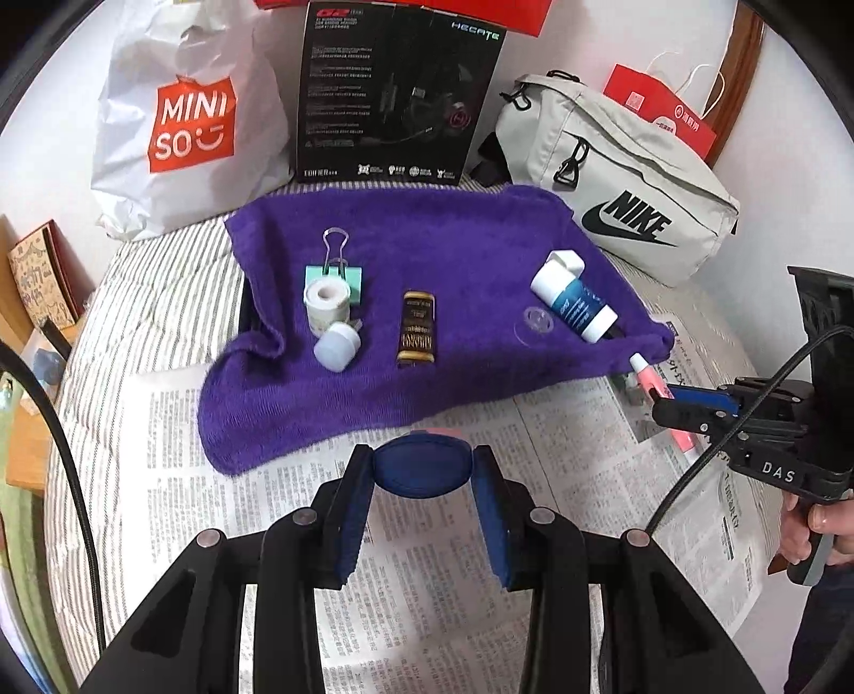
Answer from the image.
Prompt: If the robot picked up the purple towel at pixel 469,249 and set it down at the white tape roll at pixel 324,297, would the object move farther from the camera or closer to the camera?
Response: Closer

Prompt: The purple towel at pixel 469,249 is the target. Which way does the Miniso bag at pixel 191,141 have to move in the image to reach it, right or left?
Response: Right

Prompt: Horizontally in the photo, is the path from the Miniso bag at pixel 191,141 to the white tape roll to the right or to the left?
Response: Right

Prompt: To head to the Miniso bag at pixel 191,141, should the purple towel at pixel 469,249 move down or up in the image?
Response: Up

Prompt: Is the white tape roll too wide for a 4.2 centimeters grip?
Response: No

Prompt: In image coordinates, must the white tape roll move up or down to reach the Miniso bag at pixel 191,141?
Response: Up

